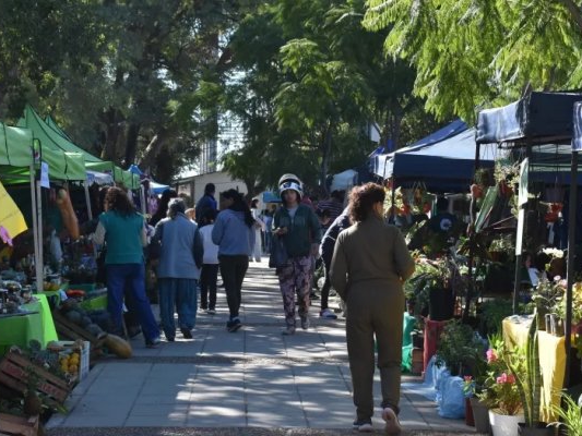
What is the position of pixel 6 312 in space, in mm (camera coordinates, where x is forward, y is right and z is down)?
(8685, -2267, 751)

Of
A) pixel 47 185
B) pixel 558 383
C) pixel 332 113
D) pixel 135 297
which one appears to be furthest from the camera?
pixel 332 113

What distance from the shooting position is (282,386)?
9898 mm

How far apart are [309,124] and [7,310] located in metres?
14.0

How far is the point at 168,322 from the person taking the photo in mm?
12836

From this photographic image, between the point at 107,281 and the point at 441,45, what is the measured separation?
4.45 meters

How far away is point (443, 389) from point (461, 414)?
25cm

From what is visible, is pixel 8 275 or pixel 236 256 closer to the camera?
pixel 8 275

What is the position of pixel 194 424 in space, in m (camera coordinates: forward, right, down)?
(8.16, -0.72, 1.54)

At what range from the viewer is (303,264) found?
1336 centimetres

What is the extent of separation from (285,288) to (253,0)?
66.8 ft

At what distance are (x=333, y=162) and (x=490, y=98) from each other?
1440 centimetres

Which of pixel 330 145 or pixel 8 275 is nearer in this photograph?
pixel 8 275

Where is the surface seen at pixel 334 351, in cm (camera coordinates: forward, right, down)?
(1223, 49, 149)

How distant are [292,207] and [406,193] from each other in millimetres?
2450

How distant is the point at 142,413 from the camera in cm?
854

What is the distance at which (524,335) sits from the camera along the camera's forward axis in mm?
7668

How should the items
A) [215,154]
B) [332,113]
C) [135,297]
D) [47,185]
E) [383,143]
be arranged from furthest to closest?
[215,154] → [383,143] → [332,113] → [135,297] → [47,185]

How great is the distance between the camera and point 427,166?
1350cm

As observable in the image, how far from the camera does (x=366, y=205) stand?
791cm

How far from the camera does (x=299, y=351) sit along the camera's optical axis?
12.3 meters

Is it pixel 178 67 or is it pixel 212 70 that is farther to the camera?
pixel 178 67

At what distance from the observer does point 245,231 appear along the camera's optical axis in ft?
46.0
